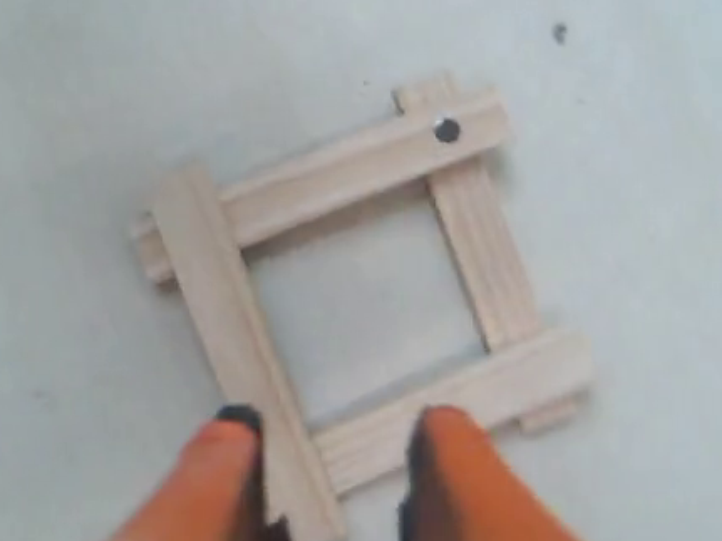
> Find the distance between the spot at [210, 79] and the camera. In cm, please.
22.5 cm
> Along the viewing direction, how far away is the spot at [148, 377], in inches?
8.9 in
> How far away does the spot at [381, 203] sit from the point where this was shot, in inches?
9.3 in
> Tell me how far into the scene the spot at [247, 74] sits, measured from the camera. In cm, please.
22.7 cm
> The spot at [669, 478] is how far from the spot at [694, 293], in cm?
5.5 cm
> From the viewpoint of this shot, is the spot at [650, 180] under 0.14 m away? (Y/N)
N
